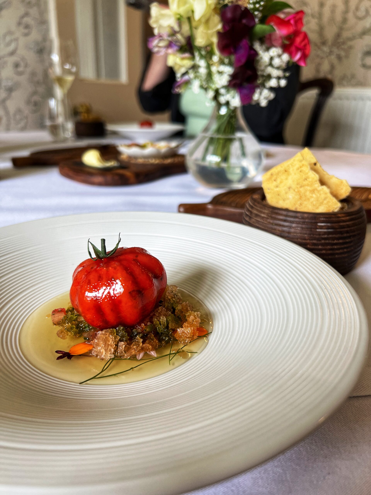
<question>How far off is the glass vase at 225,151 from whoever took this picture? (Unit: millimetres) Leave out the unit.</question>
<answer>630</answer>
<question>Judging from the image, how far is the point at 220,80 from the glass vase at 225,151? (Unit: millimetres) Leave out the unit.</question>
<answer>85</answer>
<question>Let me know the depth of the wooden bowl at 314,229. (Unit: millimetres) Leave out the unit.</question>
<answer>419</answer>
